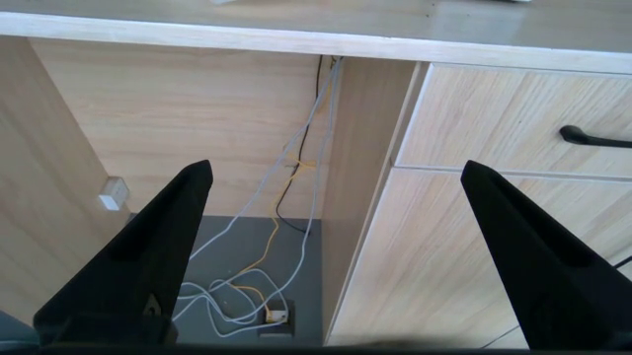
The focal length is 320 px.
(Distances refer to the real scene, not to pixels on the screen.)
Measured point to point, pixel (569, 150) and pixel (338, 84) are 0.54m apart.
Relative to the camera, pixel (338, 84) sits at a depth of 0.80m.
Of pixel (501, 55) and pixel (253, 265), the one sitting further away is pixel (253, 265).
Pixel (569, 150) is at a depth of 0.35m.
